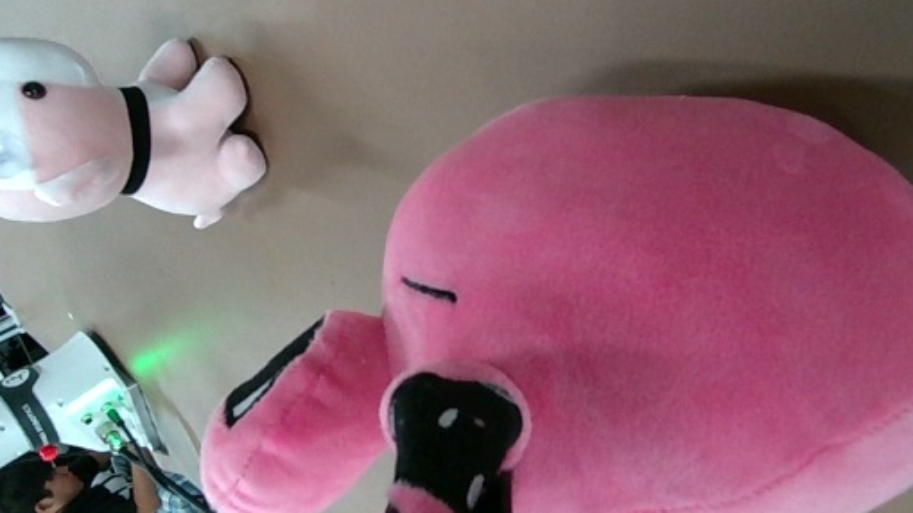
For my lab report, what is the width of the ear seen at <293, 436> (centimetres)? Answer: 3.5 cm
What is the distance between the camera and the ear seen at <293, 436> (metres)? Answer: 0.155 m
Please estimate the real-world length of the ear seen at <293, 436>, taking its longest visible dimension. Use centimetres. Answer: 4.9 cm
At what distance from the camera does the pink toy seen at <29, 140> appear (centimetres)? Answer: 38.7 cm
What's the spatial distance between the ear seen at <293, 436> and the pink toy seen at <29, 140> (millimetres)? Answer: 334 mm
